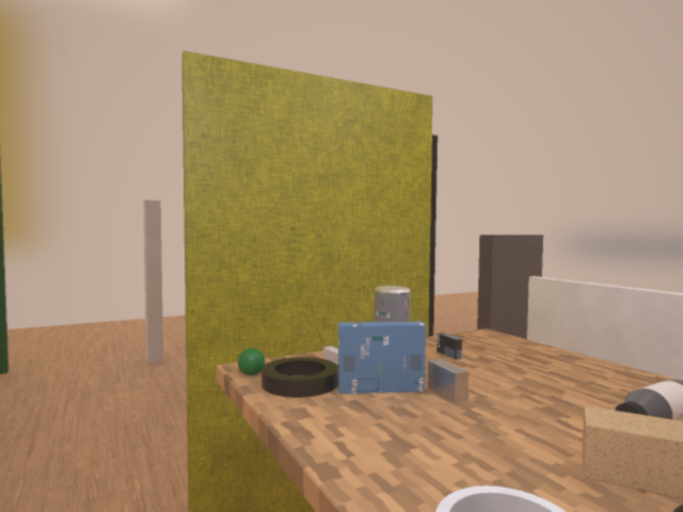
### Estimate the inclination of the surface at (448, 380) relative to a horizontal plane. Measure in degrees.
90°

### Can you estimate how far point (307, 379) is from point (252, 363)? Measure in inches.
4.5 inches

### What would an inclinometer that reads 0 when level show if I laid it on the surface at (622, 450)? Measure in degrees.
90°

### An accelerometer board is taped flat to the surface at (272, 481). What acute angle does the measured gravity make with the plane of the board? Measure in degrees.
0°

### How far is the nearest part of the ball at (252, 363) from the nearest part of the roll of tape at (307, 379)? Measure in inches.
0.4 inches

